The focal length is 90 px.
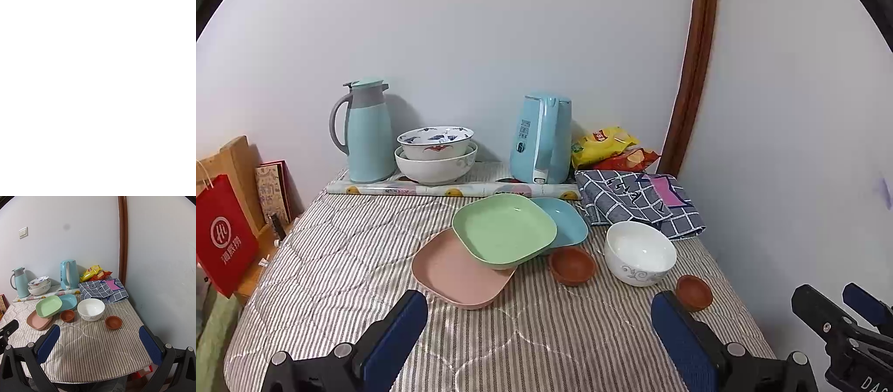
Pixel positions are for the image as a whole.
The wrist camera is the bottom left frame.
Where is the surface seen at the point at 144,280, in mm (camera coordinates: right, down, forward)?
(288, -85, 526)

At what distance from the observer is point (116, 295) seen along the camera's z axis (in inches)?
20.95

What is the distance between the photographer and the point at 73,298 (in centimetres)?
53.0

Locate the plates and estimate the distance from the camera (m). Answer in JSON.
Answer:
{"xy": [48, 306], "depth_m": 0.446}

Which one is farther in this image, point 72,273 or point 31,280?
point 31,280

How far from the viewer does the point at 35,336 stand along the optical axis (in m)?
0.320

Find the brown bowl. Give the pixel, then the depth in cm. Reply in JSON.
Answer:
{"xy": [113, 322], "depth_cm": 39.0}

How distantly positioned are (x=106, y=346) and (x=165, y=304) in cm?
33.3

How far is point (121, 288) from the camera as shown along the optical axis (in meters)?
0.559

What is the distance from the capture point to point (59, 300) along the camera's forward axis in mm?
450

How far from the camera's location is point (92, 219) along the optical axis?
544 mm

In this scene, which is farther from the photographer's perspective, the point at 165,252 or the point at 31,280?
the point at 31,280

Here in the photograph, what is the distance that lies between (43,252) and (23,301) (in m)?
0.416

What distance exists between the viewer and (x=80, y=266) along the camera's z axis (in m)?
0.723

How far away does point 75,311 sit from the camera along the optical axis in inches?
18.31

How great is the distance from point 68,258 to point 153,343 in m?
0.743

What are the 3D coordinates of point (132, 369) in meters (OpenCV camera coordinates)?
(0.113, 0.249, 0.214)

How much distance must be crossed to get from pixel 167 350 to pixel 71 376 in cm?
29.7

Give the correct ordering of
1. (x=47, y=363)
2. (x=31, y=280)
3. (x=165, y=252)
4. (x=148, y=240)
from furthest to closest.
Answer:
(x=31, y=280) > (x=148, y=240) > (x=165, y=252) > (x=47, y=363)
